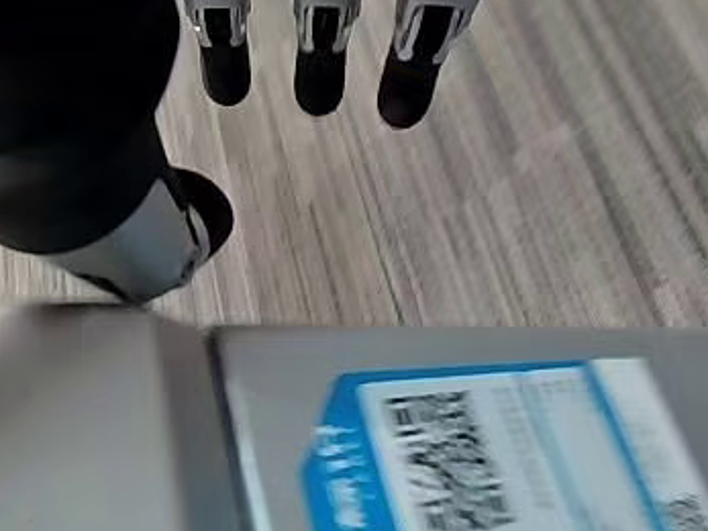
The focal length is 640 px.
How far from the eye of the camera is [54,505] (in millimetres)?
88

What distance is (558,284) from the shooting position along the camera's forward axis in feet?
2.32

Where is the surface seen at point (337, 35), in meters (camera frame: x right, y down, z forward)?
(-0.005, -0.064, 0.178)

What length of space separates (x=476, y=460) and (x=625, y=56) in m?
0.62

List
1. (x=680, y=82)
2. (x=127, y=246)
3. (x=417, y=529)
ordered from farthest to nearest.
1. (x=680, y=82)
2. (x=417, y=529)
3. (x=127, y=246)

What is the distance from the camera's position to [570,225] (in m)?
0.71

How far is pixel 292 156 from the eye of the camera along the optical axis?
97.3 cm

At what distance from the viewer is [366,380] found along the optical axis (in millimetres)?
152

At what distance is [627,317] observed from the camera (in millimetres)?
660

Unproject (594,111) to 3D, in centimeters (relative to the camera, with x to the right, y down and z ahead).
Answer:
(24.2, -15.8, 69.3)

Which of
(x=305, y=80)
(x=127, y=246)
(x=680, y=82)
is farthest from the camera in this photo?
(x=680, y=82)

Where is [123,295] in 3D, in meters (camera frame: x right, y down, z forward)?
(-0.041, 0.005, 0.109)

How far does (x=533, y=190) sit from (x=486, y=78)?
148 mm

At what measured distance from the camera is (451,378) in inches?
6.77

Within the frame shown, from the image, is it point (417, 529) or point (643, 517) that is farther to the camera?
point (643, 517)

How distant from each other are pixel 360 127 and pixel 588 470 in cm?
74.8

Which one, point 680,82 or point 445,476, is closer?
point 445,476

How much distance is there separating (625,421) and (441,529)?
100mm

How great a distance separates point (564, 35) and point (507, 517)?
0.66 m

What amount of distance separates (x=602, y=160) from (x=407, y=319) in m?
0.29

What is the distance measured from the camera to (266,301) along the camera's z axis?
1002mm

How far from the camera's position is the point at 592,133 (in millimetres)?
694
